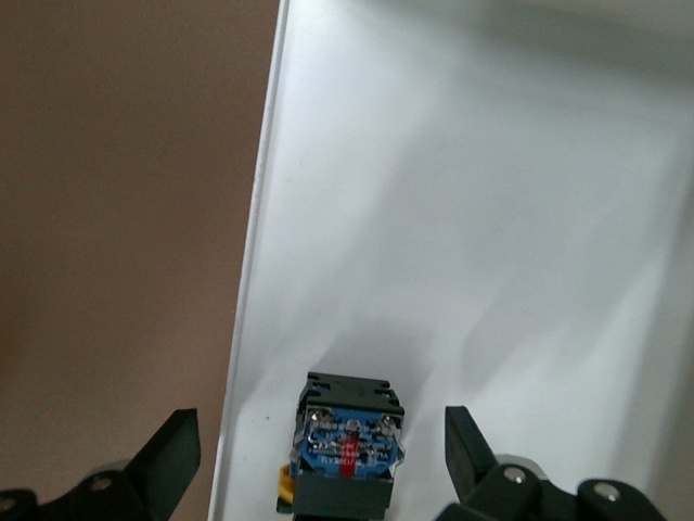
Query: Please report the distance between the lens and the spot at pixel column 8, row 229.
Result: 0.282 m
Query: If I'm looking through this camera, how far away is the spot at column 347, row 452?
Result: 0.138 m
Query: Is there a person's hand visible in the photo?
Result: No, no hand is visible.
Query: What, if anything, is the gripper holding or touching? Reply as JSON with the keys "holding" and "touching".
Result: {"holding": null, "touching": null}
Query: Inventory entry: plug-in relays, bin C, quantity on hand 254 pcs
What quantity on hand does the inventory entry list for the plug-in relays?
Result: The entry lists 254 pcs on hand.
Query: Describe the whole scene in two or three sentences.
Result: A small dark device with a clear window showing blue and red parts inside, plus a yellow-orange piece at its side, sits on a white surface at the bottom of the view. Two black gripper fingers come in from the lower left and lower right. A plain brown surface fills the left side, and soft shadows fall across the white area.
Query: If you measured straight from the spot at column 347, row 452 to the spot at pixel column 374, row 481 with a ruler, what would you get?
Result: 0.014 m
